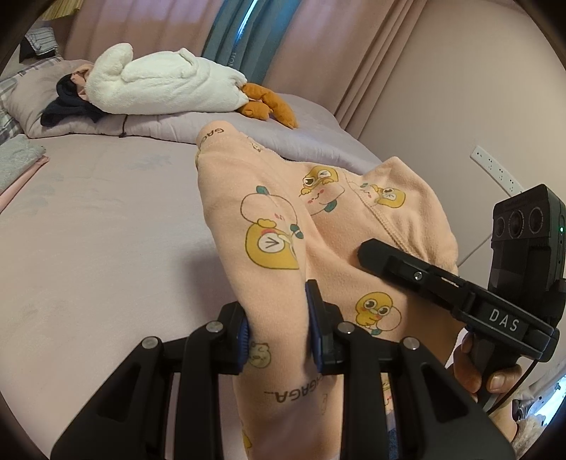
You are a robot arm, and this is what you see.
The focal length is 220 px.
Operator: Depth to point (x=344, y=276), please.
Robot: Depth: 5.5 in.
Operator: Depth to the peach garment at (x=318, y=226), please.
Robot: Depth: 6.2 in.
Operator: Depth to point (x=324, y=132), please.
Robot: Depth: 31.1 in.
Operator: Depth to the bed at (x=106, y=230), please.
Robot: Depth: 8.4 in.
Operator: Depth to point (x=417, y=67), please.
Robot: Depth: 36.9 in.
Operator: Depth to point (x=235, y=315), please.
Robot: Depth: 3.3 in.
